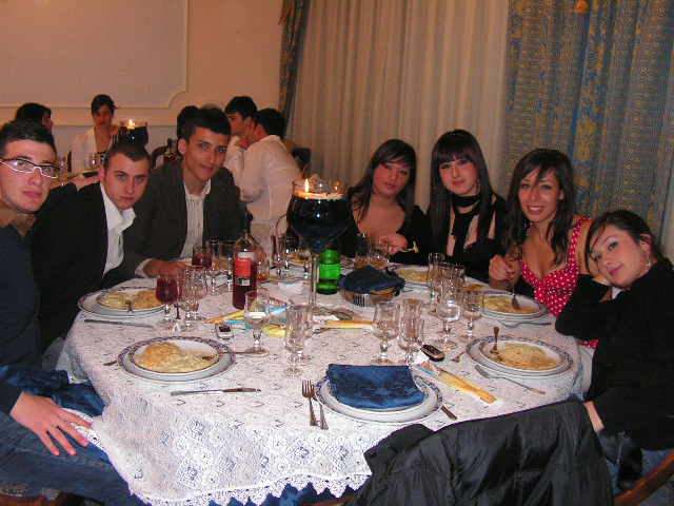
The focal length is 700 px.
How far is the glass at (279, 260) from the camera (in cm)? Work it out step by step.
Endpoints: (279, 235), (279, 280)
Actual size: about 16.0 cm
Size in pixels = 280 - 235 = 45 px
Depth = focal length * actual size / size in pixels = 700 * 16.0 / 45 = 248.9 cm
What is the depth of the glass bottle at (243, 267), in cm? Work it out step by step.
Endpoints: (243, 236), (243, 308)
Actual size: about 21.8 cm
Size in pixels = 308 - 236 = 72 px
Depth = focal length * actual size / size in pixels = 700 * 21.8 / 72 = 211.9 cm
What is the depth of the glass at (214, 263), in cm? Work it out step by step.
Endpoints: (213, 240), (215, 294)
Actual size: about 17.8 cm
Size in pixels = sqrt((215 - 213)^2 + (294 - 240)^2) = 54 px
Depth = focal length * actual size / size in pixels = 700 * 17.8 / 54 = 230.7 cm
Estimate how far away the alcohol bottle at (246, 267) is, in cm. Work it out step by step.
Endpoints: (243, 235), (243, 308)
Actual size: about 21.9 cm
Size in pixels = 308 - 235 = 73 px
Depth = focal length * actual size / size in pixels = 700 * 21.9 / 73 = 210.0 cm
